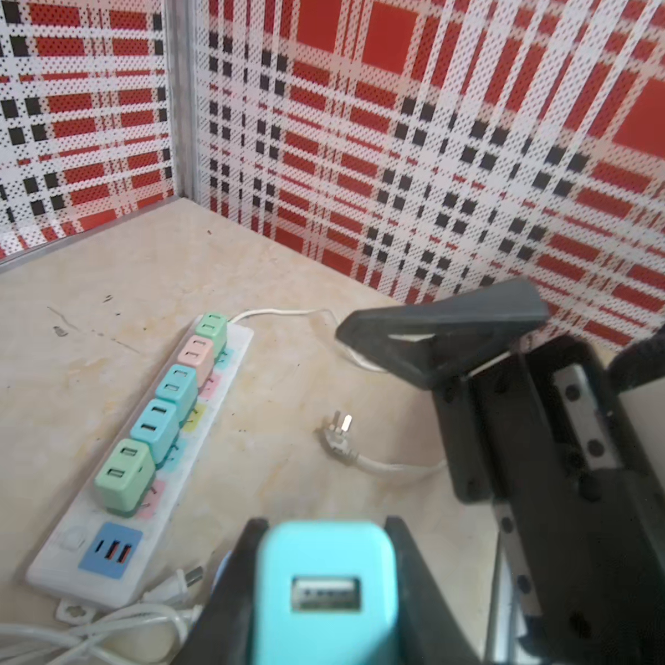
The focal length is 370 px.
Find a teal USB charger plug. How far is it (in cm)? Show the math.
Location: (326, 576)
Endpoints: (254, 593), (397, 593)
Size in the image = 397 − 254 = 143 px
Real size ≈ 2.5 cm
Distance from the camera = focal length × real size / size in the image = 370 × 2.5 / 143 = 6.5 cm
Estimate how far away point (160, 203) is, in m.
0.779
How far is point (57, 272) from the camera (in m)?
0.544
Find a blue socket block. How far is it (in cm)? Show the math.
Location: (115, 543)
Endpoints: (93, 541), (130, 560)
Size in the image = √((130 − 93)² + (560 − 541)²) = 42 px
Real size ≈ 3.2 cm
Distance from the camera = focal length × real size / size in the image = 370 × 3.2 / 42 = 28.2 cm
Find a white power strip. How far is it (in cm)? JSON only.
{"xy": [56, 573], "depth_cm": 27.4}
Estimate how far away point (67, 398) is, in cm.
40.7
